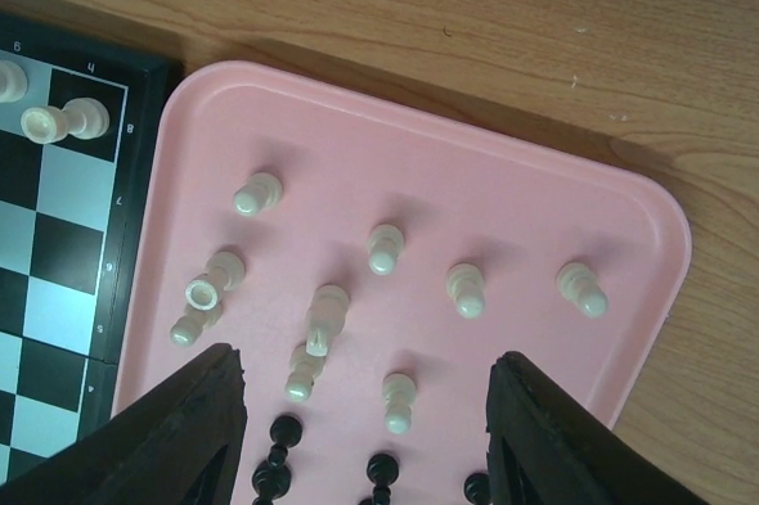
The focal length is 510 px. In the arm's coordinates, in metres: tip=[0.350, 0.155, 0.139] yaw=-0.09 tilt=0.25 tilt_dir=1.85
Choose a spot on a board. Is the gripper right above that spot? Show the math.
Board: at (45, 215)
Spot straight below the gripper: (399, 215)
Gap right in the image ≈ -0.154 m
Gap up in the image ≈ 0.000 m
Image right, in the arm's axes = (cos(yaw), sin(yaw)) = (cos(-0.09), sin(-0.09)) = (0.996, -0.090)
Image up, in the arm's axes = (-sin(yaw), cos(yaw)) = (0.090, 0.996)
Move = gap right × image right + gap up × image up = -0.154 × (0.996, -0.090) + 0.000 × (0.090, 0.996) = (-0.153, 0.014) m
New position = tip + move = (0.350, 0.155) + (-0.153, 0.014) = (0.197, 0.169) m
Distance to move = √((-0.153)² + 0.014²) = 0.154 m
Lined up (within 0.02 m)? 0.154 ≥ 0.02, so no
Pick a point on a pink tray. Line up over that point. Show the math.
Pink tray: at (520, 208)
Spot straight below the gripper: (399, 215)
Gap right in the image ≈ 0.050 m
Gap up in the image ≈ 0.004 m
Image right, in the arm's axes = (cos(yaw), sin(yaw)) = (cos(-0.09), sin(-0.09)) = (0.996, -0.090)
Image up, in the arm's axes = (-sin(yaw), cos(yaw)) = (0.090, 0.996)
Move = gap right × image right + gap up × image up = 0.050 × (0.996, -0.090) + 0.004 × (0.090, 0.996) = (0.050, -0.001) m
New position = tip + move = (0.350, 0.155) + (0.050, -0.001) = (0.400, 0.154) m
Distance to move = √(0.050² + (-0.001)²) = 0.050 m
Lined up to begin with (within 0.02 m)? 0.050 ≥ 0.02, so no
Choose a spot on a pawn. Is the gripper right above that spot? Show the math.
Pawn: at (263, 192)
Spot straight below the gripper: (399, 215)
Gap right in the image ≈ -0.054 m
Gap up in the image ≈ 0.012 m
Image right, in the arm's axes = (cos(yaw), sin(yaw)) = (cos(-0.09), sin(-0.09)) = (0.996, -0.090)
Image up, in the arm's axes = (-sin(yaw), cos(yaw)) = (0.090, 0.996)
Move = gap right × image right + gap up × image up = -0.054 × (0.996, -0.090) + 0.012 × (0.090, 0.996) = (-0.053, 0.017) m
New position = tip + move = (0.350, 0.155) + (-0.053, 0.017) = (0.297, 0.172) m
Distance to move = √((-0.053)² + 0.017²) = 0.056 m
Lined up (within 0.02 m)? 0.056 ≥ 0.02, so no
